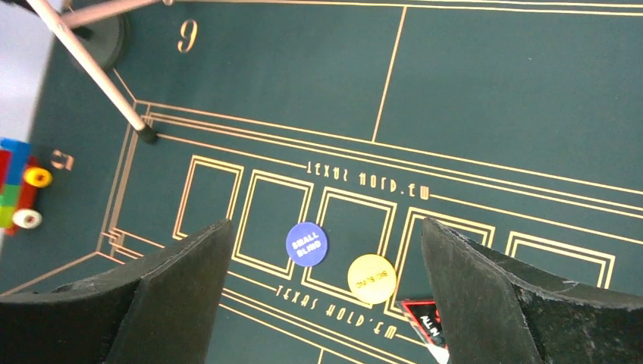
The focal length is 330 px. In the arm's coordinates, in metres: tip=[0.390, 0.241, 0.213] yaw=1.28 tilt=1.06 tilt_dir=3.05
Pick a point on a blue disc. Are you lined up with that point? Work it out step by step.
Blue disc: at (307, 243)
Going straight down, the gripper lands at: (389, 251)
Gap right in the image: about -0.086 m
Gap up in the image: about 0.009 m
Image right, in the arm's axes = (cos(yaw), sin(yaw)) = (cos(1.28), sin(1.28)) = (0.287, 0.958)
Image up, in the arm's axes = (-sin(yaw), cos(yaw)) = (-0.958, 0.287)
Move = gap right * image right + gap up * image up = -0.086 * (0.287, 0.958) + 0.009 * (-0.958, 0.287) = (-0.033, -0.080) m
New position = tip + move = (0.390, 0.241) + (-0.033, -0.080) = (0.357, 0.161) m
Distance to move = sqrt((-0.033)^2 + (-0.080)^2) = 0.087 m
Lined up (within 0.02 m)? 0.087 >= 0.02, so no
